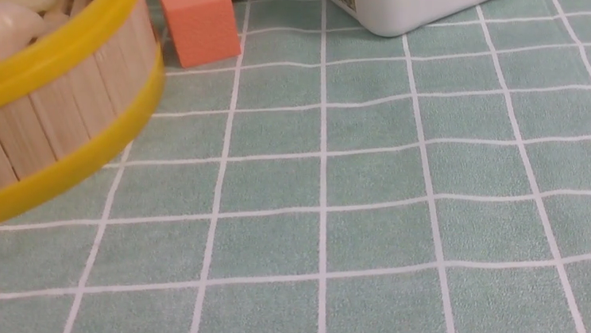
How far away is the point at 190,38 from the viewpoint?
41.2 cm

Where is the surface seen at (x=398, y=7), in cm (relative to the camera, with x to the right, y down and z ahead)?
(5.8, -8.9, 40.6)

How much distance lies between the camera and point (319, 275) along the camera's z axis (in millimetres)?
290

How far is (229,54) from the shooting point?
0.425 metres

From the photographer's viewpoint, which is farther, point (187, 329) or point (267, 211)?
point (267, 211)

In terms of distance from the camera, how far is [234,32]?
0.417 metres

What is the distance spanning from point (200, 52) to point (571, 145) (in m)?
0.210

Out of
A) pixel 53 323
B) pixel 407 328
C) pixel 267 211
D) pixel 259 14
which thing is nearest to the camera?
pixel 407 328

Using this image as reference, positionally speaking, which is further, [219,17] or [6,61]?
[219,17]

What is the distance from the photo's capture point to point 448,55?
1.321ft

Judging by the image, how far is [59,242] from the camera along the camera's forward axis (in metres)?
0.324

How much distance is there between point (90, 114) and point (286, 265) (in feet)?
0.400

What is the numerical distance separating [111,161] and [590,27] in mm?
275

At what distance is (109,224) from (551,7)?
28.6 cm

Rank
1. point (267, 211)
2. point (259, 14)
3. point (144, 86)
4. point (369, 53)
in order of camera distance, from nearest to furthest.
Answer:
point (267, 211) → point (144, 86) → point (369, 53) → point (259, 14)

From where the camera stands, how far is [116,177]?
0.355 m

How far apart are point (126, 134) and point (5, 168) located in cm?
6.2

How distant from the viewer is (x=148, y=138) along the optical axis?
0.377 meters

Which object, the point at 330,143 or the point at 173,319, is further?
the point at 330,143

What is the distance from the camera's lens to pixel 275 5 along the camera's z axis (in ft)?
1.534

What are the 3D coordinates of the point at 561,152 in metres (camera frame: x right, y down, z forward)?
(0.124, -0.007, 0.329)

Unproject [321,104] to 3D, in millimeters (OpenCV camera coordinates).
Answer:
(14, -32, 381)

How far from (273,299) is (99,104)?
0.436 ft
